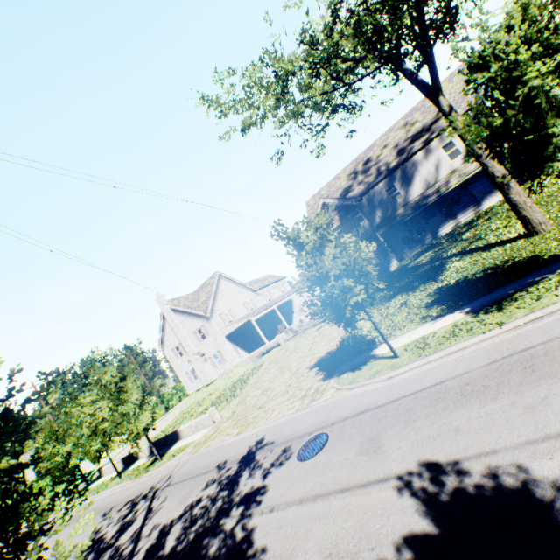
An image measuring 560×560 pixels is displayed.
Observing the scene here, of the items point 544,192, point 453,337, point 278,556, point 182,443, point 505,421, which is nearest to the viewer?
point 505,421

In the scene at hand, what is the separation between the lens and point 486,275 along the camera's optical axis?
1182cm

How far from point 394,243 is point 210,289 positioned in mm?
21693

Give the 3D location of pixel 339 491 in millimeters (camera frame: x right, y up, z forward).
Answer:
(1229, -4398, 5828)

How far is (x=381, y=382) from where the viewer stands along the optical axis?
9227 millimetres

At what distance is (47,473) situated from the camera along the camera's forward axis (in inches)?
114

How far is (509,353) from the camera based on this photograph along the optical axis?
6.54 m

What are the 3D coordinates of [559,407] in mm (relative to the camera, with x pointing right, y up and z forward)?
(4505, -2051, 4512)

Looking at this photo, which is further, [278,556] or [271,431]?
[271,431]

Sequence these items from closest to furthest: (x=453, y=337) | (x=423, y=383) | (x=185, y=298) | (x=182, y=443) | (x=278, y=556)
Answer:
1. (x=278, y=556)
2. (x=423, y=383)
3. (x=453, y=337)
4. (x=182, y=443)
5. (x=185, y=298)

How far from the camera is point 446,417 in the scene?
5.87m

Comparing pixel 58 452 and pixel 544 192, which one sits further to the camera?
pixel 58 452

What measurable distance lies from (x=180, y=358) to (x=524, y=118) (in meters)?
37.1

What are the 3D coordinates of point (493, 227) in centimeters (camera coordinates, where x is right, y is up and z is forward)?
(1223, 299, 1608)

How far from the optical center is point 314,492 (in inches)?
247

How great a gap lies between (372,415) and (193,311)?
90.8 ft

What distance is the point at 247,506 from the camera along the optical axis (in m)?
7.41

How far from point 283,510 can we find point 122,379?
53.4ft

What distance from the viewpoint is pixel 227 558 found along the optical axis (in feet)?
19.8

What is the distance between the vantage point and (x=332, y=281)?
941cm

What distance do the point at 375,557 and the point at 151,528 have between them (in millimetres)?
9381

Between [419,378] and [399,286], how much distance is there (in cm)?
1061

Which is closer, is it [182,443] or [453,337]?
[453,337]
